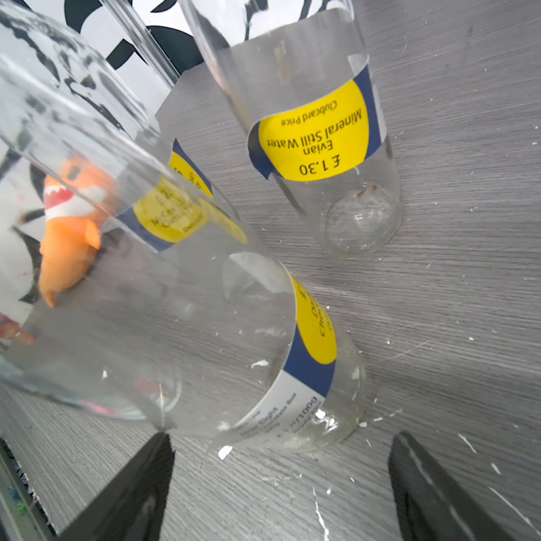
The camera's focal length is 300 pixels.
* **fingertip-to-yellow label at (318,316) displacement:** Right 0.01 m / up 0.02 m / forward 0.04 m
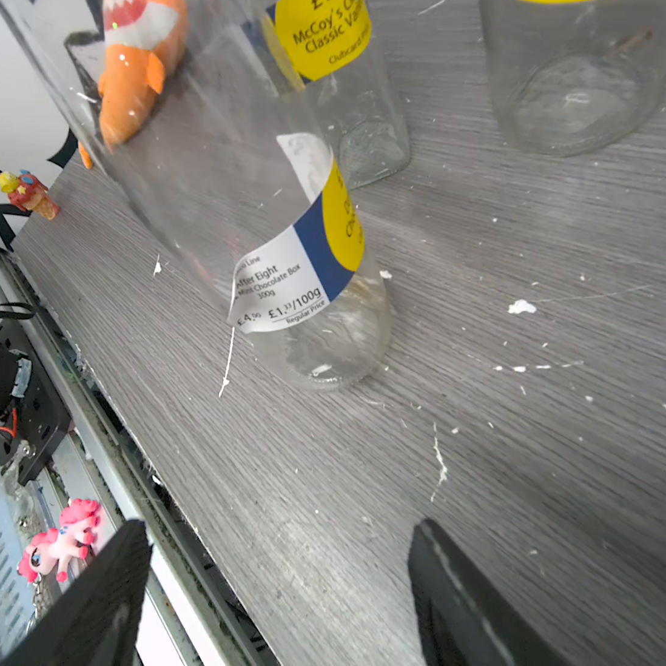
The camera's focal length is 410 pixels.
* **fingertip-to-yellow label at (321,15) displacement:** Right 0.01 m / up 0.11 m / forward 0.14 m
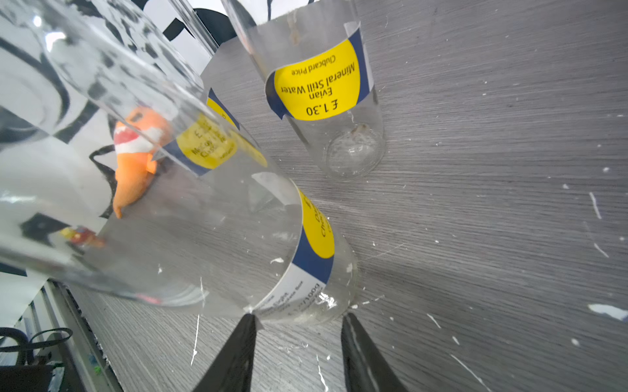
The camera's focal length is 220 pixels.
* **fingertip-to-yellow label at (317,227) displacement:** Right 0.01 m / up 0.03 m / forward 0.03 m
